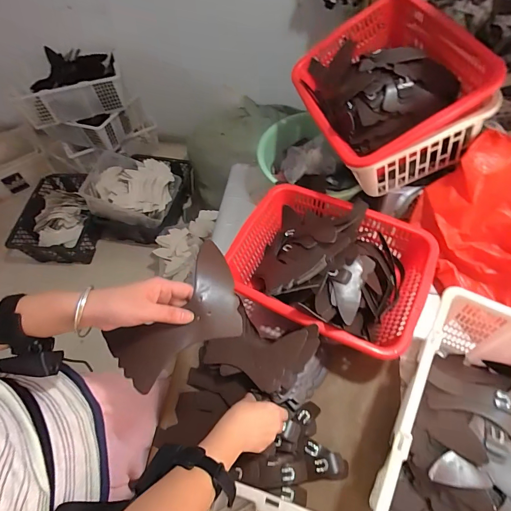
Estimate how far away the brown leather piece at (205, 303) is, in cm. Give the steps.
Edges: (110, 352), (232, 277)
Physical span ≈ 19.1 cm
Apparent span = √((232 - 110)² + (352 - 277)²) = 143 px
Focal length ≈ 340 px
Distance = focal length · physical span / apparent span = 340 · 19.1 / 143 = 45.4 cm
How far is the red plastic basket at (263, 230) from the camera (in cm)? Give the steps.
Edges: (237, 232), (424, 305)
Physical span ≈ 43.9 cm
Apparent span = √((424 - 237)² + (305 - 232)²) = 201 px
Distance = focal length · physical span / apparent span = 340 · 43.9 / 201 = 74.3 cm
